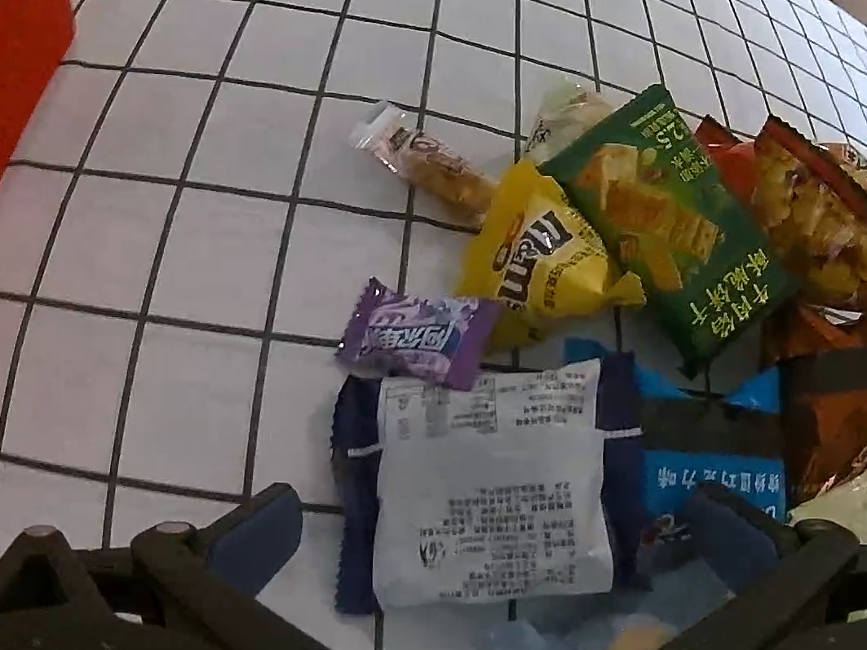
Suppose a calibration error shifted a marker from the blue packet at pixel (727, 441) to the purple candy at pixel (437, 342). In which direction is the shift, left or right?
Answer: left
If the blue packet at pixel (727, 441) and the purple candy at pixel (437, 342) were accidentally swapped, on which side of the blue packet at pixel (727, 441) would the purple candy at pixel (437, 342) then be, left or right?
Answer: right
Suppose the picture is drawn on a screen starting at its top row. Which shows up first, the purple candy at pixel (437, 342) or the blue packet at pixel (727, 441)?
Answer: the purple candy
